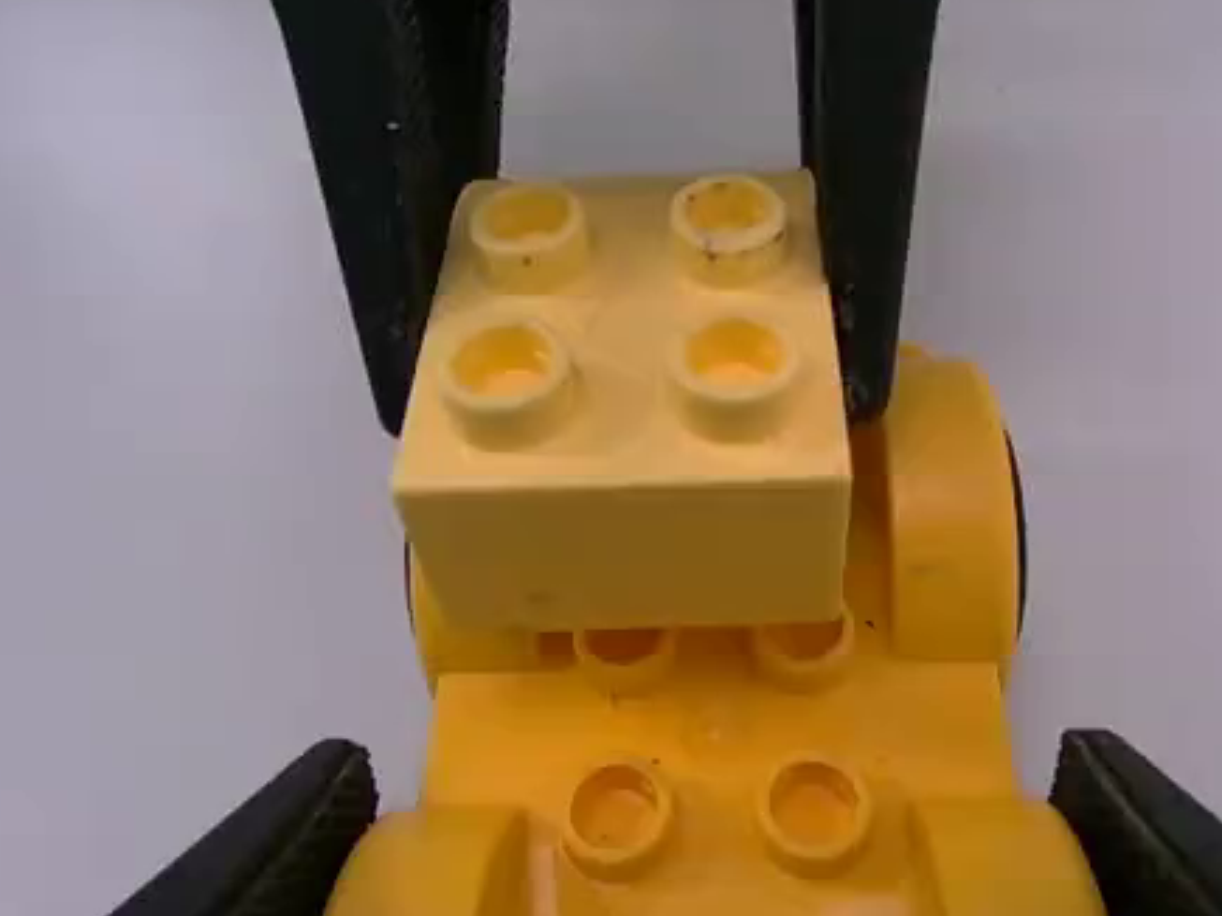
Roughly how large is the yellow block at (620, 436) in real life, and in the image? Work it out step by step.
True span ≈ 3.9 cm
Opposite edges: (612, 182), (627, 625)
Span in pixels = sqrt((627 - 612)^2 + (625 - 182)^2) = 443 px
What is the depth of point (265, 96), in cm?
19.6
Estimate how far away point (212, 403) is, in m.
0.15
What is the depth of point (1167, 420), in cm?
13.9
